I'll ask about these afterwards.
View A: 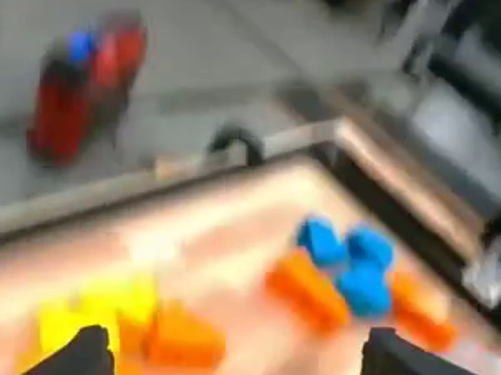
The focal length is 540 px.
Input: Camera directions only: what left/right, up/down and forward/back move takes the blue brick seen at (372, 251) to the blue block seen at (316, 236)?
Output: Left 7.6 cm; up 1.7 cm; back 2.6 cm.
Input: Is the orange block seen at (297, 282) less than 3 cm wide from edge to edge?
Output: No.
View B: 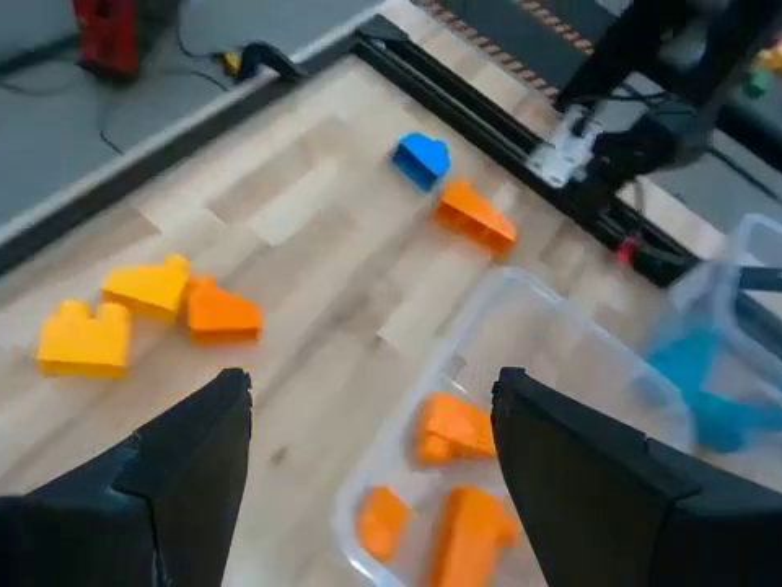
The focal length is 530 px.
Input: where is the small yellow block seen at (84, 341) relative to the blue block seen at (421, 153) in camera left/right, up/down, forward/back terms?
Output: Left 30.2 cm; down 20.3 cm; back 20.5 cm.
